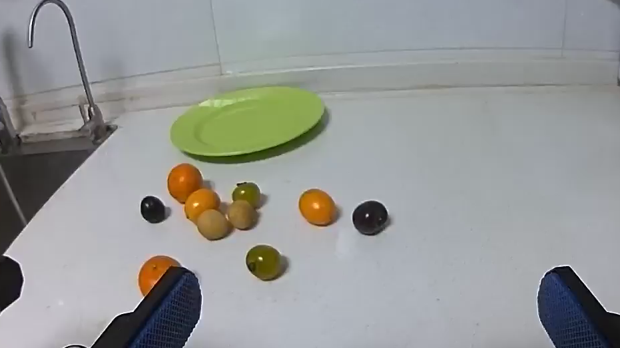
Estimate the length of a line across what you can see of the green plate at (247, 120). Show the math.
Actual size ≈ 21.9 cm
Edge pixels: (170, 138), (323, 105)
Size in the image = √((323 − 170)² + (138 − 105)²) = 157 px
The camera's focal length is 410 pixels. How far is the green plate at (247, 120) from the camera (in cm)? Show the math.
Depth = focal length × actual size / size in the image = 410 × 21.9 / 157 = 57.2 cm
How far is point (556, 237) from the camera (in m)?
0.336
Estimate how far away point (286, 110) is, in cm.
59.1
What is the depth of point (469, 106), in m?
0.596
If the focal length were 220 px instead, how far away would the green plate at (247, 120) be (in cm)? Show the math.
Depth = focal length × actual size / size in the image = 220 × 21.9 / 157 = 30.7 cm
